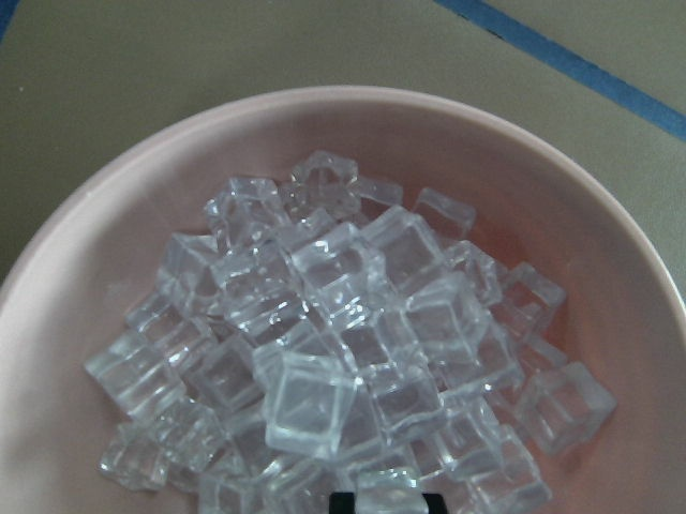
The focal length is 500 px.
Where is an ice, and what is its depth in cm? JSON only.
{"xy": [563, 406], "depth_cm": 17.1}
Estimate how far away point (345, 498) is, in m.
0.143
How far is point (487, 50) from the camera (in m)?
0.221
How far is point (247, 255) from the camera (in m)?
0.165
